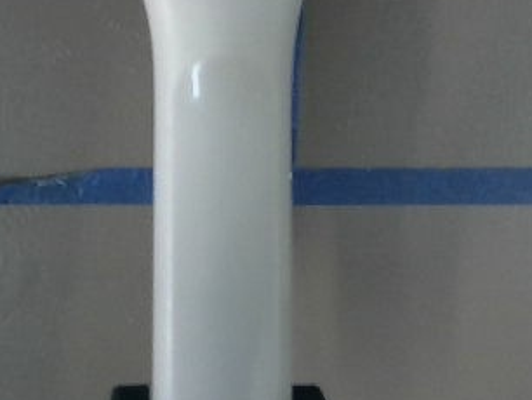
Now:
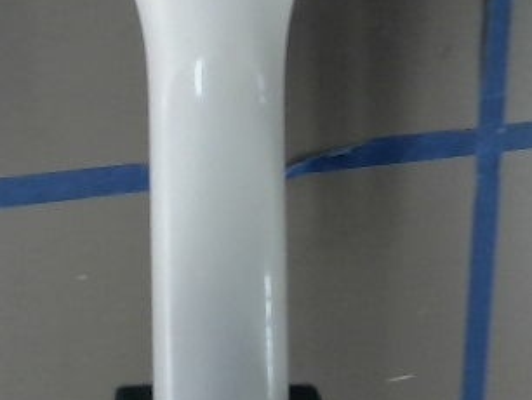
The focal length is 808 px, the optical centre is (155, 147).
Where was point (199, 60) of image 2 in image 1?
moved
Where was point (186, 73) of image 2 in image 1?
moved
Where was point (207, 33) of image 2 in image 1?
moved
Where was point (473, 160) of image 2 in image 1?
hidden
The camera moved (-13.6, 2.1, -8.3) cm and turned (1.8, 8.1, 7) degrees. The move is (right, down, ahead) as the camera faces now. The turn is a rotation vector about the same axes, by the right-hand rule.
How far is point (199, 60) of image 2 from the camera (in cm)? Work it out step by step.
In image 1: it moved, so can't triangulate
Estimated depth ~ 12.8 cm
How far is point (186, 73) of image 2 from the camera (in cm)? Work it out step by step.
In image 1: it moved, so can't triangulate
Estimated depth ~ 12.8 cm
